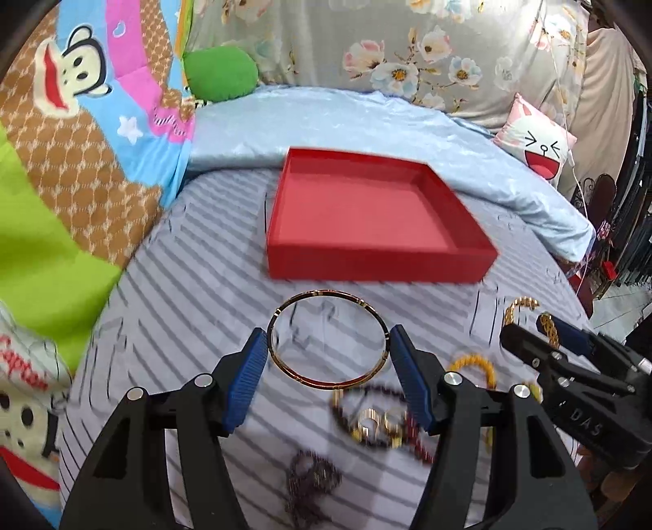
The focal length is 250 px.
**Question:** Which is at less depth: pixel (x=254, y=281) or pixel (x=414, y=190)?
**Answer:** Pixel (x=254, y=281).

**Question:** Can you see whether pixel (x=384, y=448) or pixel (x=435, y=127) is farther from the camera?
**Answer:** Pixel (x=435, y=127).

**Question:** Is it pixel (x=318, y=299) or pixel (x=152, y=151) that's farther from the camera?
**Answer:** Pixel (x=152, y=151).

